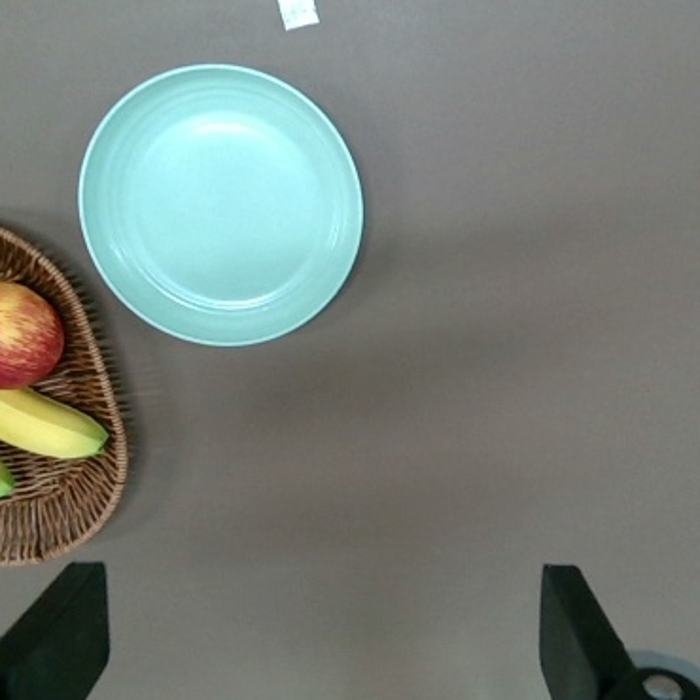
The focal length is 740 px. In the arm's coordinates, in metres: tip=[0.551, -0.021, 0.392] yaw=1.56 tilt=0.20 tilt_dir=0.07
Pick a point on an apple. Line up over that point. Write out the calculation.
Apple: at (2, 333)
Where the gripper would land: (349, 239)
Gap right in the image ≈ -0.230 m
Gap up in the image ≈ -0.044 m
Image right, in the arm's axes = (cos(yaw), sin(yaw)) = (cos(1.56), sin(1.56)) = (0.011, 1.000)
Image up, in the arm's axes = (-sin(yaw), cos(yaw)) = (-1.000, 0.011)
Move = gap right · image right + gap up · image up = -0.230 · (0.011, 1.000) + (-0.044) · (-1.000, 0.011) = (0.041, -0.230) m
New position = tip + move = (0.551, -0.021) + (0.041, -0.230) = (0.592, -0.251) m
Length of the move = √(0.041² + (-0.230)²) = 0.234 m
Lined up before the move (within 0.02 m)? 0.234 ≥ 0.02, so no
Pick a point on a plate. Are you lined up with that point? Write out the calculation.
Plate: at (218, 192)
Where the gripper would land: (349, 239)
Gap right in the image ≈ -0.094 m
Gap up in the image ≈ 0.035 m
Image right, in the arm's axes = (cos(yaw), sin(yaw)) = (cos(1.56), sin(1.56)) = (0.011, 1.000)
Image up, in the arm's axes = (-sin(yaw), cos(yaw)) = (-1.000, 0.011)
Move = gap right · image right + gap up · image up = -0.094 · (0.011, 1.000) + 0.035 · (-1.000, 0.011) = (-0.036, -0.094) m
New position = tip + move = (0.551, -0.021) + (-0.036, -0.094) = (0.515, -0.115) m
Length of the move = √((-0.036)² + (-0.094)²) = 0.101 m
Lined up (within 0.02 m)? 0.101 ≥ 0.02, so no
